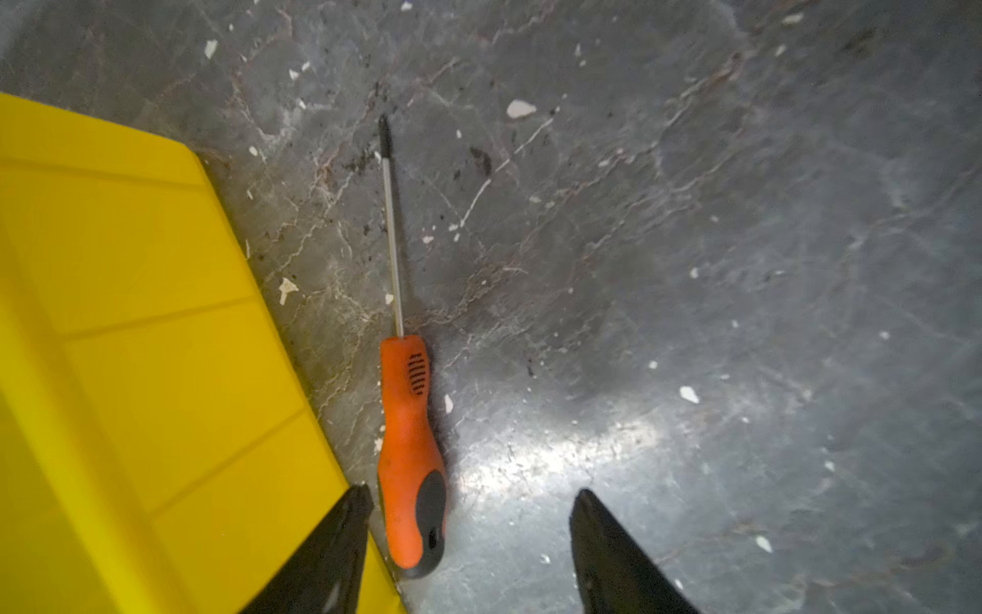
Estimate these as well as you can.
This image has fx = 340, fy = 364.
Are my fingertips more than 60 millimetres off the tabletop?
no
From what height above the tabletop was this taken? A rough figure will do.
about 121 millimetres
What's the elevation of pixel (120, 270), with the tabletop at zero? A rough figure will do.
about 45 millimetres
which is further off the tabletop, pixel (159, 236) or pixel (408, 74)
pixel (159, 236)
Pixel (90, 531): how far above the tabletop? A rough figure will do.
about 72 millimetres
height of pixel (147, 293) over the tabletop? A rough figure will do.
about 40 millimetres
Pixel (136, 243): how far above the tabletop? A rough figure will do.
about 38 millimetres
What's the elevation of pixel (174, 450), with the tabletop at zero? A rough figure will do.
about 51 millimetres
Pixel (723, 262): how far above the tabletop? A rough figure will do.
about 0 millimetres
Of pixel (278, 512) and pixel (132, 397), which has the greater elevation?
pixel (132, 397)
